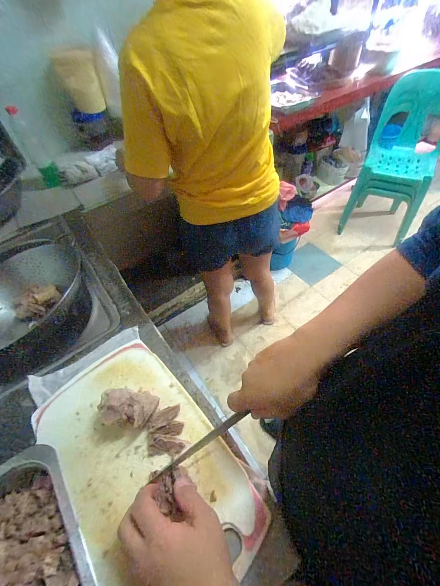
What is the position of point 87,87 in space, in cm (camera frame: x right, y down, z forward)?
(-45.2, -69.9, 89.2)

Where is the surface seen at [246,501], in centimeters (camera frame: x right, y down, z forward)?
(3.6, 28.6, 36.0)

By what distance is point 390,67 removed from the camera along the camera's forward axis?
168.7 cm

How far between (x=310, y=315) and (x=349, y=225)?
0.852 m

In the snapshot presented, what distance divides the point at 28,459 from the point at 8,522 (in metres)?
0.072

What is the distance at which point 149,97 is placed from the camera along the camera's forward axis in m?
0.537

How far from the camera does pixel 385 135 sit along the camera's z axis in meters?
1.861

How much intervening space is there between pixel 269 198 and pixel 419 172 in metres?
1.334

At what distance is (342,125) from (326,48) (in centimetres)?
77.9

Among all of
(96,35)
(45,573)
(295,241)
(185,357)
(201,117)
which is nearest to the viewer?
(45,573)

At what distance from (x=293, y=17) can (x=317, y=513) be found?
1.755 m

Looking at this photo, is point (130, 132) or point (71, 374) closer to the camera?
point (71, 374)

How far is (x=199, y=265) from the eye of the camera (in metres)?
1.609

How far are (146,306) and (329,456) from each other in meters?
1.317

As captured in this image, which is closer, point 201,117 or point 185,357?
point 201,117

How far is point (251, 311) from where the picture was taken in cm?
164.3

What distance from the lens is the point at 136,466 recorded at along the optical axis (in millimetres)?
399

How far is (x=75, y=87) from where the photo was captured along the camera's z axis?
0.872 meters

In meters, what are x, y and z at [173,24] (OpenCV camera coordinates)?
(-0.084, -0.491, 0.479)

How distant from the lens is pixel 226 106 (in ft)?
1.901

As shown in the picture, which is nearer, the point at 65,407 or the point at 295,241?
the point at 65,407

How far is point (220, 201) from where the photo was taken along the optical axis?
30.68 inches

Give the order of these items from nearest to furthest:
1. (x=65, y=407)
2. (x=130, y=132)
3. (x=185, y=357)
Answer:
(x=65, y=407), (x=130, y=132), (x=185, y=357)
